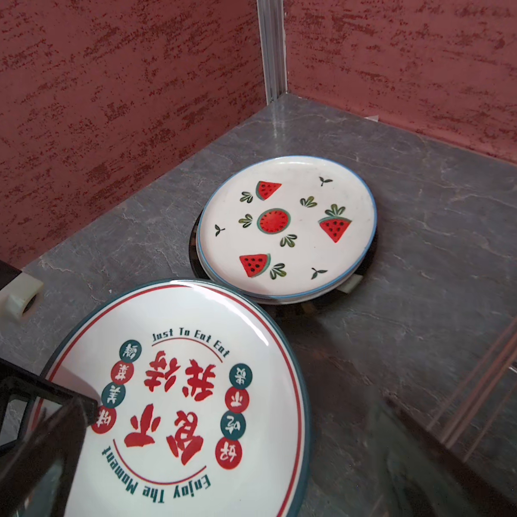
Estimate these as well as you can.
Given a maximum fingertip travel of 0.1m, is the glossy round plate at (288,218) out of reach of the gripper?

yes

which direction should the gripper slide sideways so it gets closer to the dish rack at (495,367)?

right

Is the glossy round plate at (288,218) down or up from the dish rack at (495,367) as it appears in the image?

up

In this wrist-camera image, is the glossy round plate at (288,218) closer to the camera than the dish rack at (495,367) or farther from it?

farther

